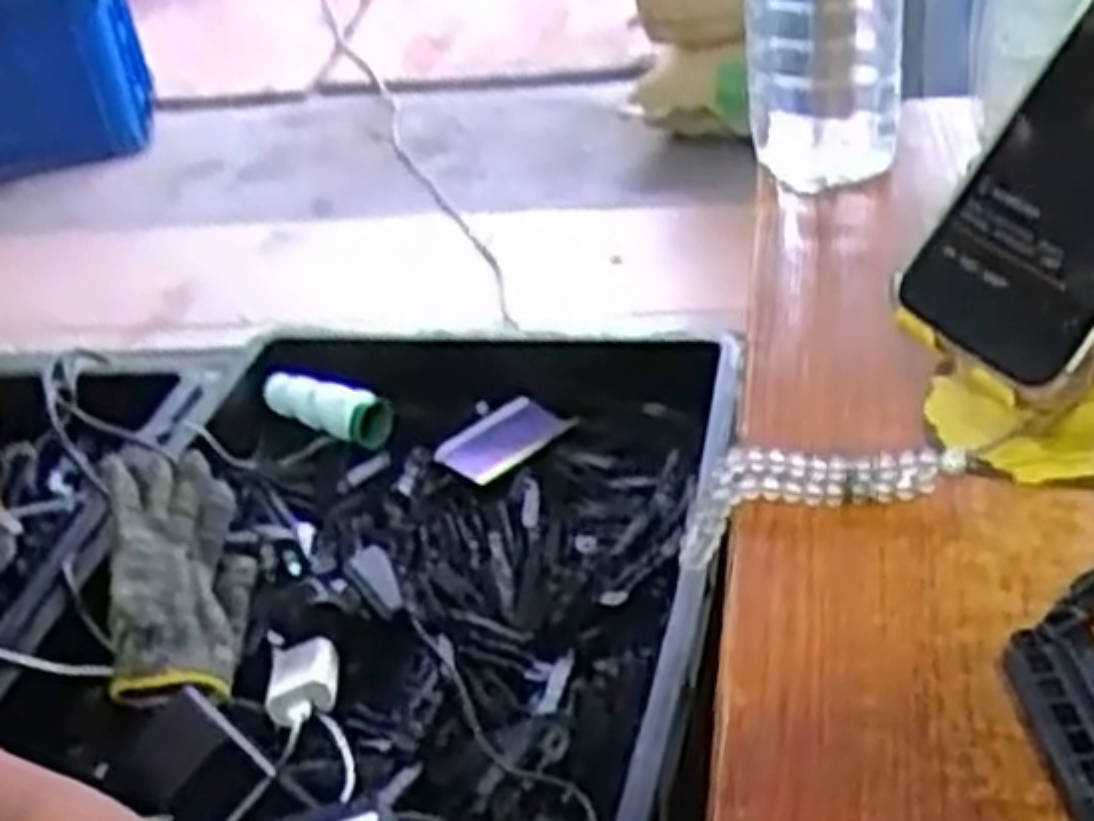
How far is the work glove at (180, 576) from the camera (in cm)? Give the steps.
Edge pixels: (153, 452), (159, 699)
True size ≈ 16.4 cm
Size in the image = √((159 − 153)² + (699 − 452)²) = 247 px
Focal length ≈ 1390 px
Depth = focal length × true size / size in the image = 1390 × 16.4 / 247 = 92.3 cm
